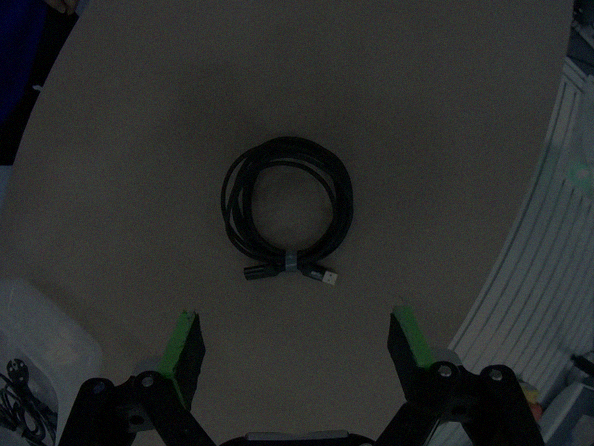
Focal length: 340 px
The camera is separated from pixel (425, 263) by 0.33 m.
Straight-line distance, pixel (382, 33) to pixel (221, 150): 0.21 m.
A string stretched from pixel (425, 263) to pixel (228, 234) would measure 0.20 m.
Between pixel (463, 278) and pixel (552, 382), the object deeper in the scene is pixel (552, 382).
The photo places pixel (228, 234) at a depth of 0.31 m.
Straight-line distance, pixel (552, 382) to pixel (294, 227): 0.65 m.
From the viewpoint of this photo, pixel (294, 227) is 0.33 m away.
